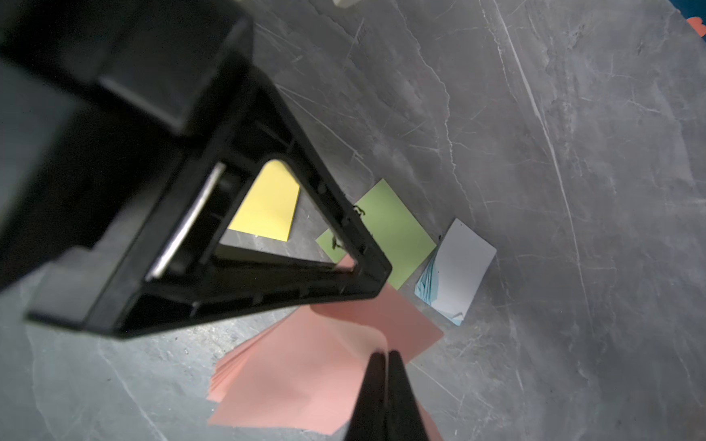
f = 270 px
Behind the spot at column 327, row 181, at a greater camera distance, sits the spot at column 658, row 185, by 19.9 cm.
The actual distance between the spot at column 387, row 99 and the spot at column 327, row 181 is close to 18.7 cm.
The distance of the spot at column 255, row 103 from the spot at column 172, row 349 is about 21.6 cm.
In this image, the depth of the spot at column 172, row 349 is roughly 21.4 cm.
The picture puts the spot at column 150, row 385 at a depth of 21.2 cm.
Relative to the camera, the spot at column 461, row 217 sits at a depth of 24.7 cm.
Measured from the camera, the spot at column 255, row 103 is 6.5 cm away.
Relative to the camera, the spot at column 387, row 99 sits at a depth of 24.0 cm.
